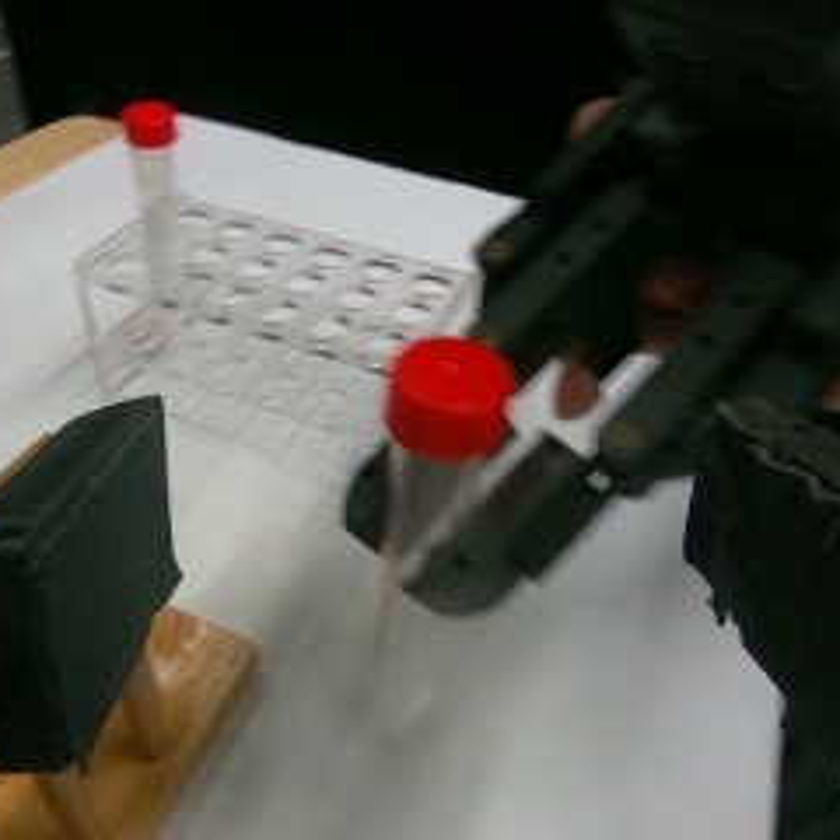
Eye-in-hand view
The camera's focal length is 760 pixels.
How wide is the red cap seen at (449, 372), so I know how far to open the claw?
Best guess: 19 mm.

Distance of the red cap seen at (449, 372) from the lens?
Roughly 125 mm.

